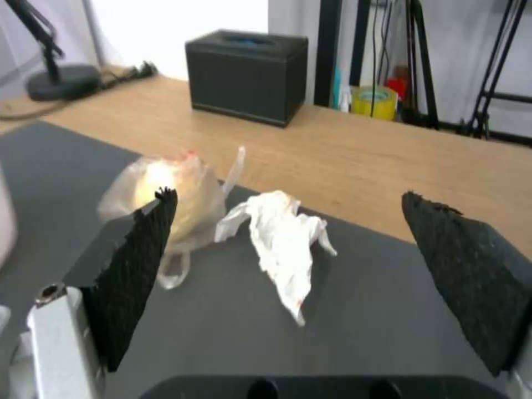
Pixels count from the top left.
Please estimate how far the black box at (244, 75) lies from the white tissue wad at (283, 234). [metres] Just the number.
0.293

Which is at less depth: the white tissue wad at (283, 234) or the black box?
white tissue wad

